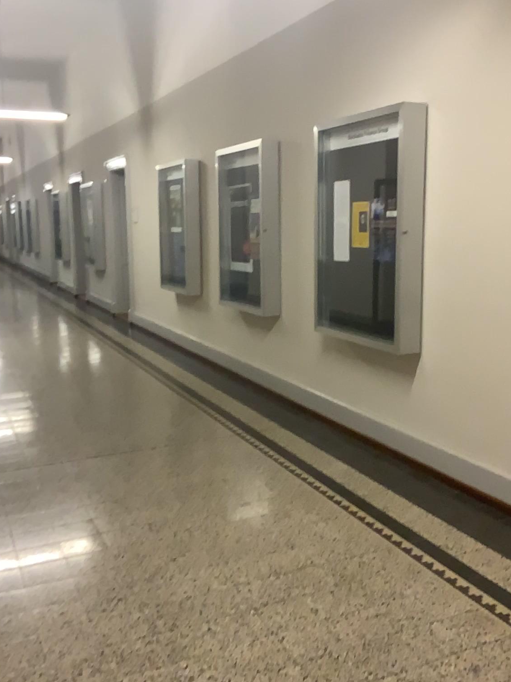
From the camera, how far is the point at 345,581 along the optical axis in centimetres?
307

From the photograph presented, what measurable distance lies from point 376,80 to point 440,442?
2305 millimetres

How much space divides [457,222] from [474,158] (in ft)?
1.21

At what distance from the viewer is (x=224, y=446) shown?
5.01 meters

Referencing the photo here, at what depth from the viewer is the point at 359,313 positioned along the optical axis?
15.9ft

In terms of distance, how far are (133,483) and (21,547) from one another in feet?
2.99

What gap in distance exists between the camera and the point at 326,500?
3.97 meters

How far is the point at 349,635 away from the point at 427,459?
1898 mm

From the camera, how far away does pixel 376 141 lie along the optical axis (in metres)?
4.54

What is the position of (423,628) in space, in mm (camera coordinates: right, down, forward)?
(630, 1074, 2707)

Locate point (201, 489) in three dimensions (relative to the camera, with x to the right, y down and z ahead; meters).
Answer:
(-0.31, 0.85, 4.17)

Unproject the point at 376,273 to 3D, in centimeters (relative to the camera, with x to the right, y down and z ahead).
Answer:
(79, -44, 465)

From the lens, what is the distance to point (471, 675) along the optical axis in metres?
2.43

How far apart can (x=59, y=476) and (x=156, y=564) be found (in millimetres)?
1357

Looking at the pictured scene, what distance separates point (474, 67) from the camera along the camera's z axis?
3.75 metres

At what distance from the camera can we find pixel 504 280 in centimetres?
369

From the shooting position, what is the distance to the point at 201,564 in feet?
10.7
